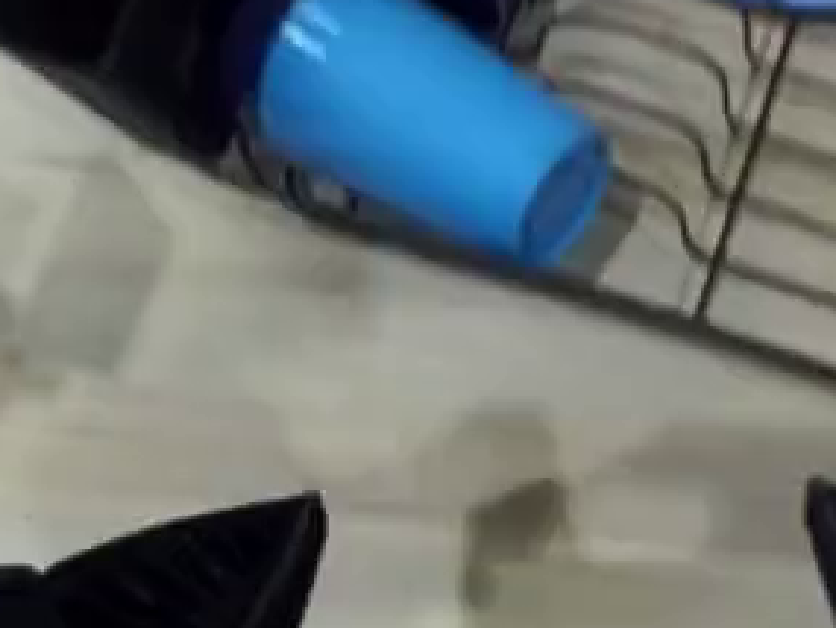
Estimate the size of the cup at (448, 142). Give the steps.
True size ≈ 13.3 cm
Opposite edges: (244, 6), (581, 230)
Size in pixels = sqrt((581 - 244)^2 + (230 - 6)^2) = 405 px
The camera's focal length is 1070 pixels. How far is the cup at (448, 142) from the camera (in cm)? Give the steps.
Distance from the camera = focal length * true size / size in pixels = 1070 * 13.3 / 405 = 35.1 cm
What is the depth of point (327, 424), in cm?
43.8
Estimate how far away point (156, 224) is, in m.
0.449
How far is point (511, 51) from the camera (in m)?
0.447
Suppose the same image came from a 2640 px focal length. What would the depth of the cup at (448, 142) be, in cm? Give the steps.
Distance from the camera = focal length * true size / size in pixels = 2640 * 13.3 / 405 = 86.7 cm
